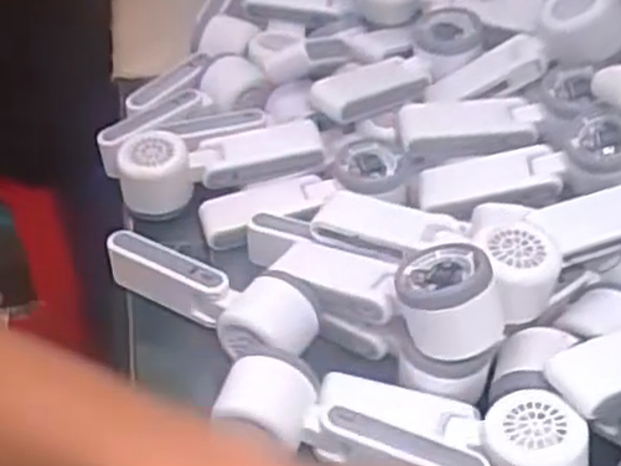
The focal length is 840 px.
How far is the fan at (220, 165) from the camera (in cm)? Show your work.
Edges: (119, 182), (323, 142)
Real size ≈ 16.9 cm
Apparent size = √((323 − 119)² + (182 − 142)²) = 208 px
Distance from the camera = focal length × real size ÷ apparent size = 840 × 16.9 ÷ 208 = 68.2 cm
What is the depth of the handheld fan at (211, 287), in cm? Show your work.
Edges: (110, 265), (318, 332)
Real size ≈ 15.4 cm
Apparent size = √((318 − 110)² + (332 − 265)²) = 219 px
Distance from the camera = focal length × real size ÷ apparent size = 840 × 15.4 ÷ 219 = 59.1 cm
